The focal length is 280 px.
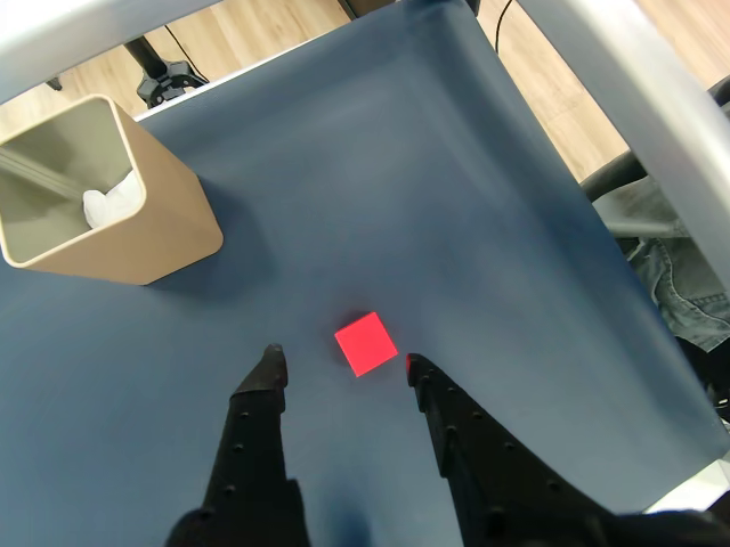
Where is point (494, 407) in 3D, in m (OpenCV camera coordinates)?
(0.087, 0.085, 0.178)

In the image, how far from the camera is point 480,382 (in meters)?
0.180

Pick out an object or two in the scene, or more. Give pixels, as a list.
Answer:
- grey metal bar (639, 91)
- box (127, 245)
- red cube (366, 344)

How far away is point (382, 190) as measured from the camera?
0.197 meters

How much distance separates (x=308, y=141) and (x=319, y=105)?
0.097 feet

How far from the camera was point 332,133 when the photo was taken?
0.663ft

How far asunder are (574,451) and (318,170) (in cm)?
24.6

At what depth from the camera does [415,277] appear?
0.189 meters

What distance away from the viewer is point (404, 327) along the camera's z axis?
0.607ft

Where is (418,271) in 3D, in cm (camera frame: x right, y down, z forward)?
(4.1, -0.1, 19.0)

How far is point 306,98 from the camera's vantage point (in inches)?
8.09

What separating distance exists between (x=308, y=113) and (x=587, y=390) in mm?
265

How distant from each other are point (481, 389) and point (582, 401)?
0.063 m

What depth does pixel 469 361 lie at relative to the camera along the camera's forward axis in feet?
0.596

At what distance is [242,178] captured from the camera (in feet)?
0.651
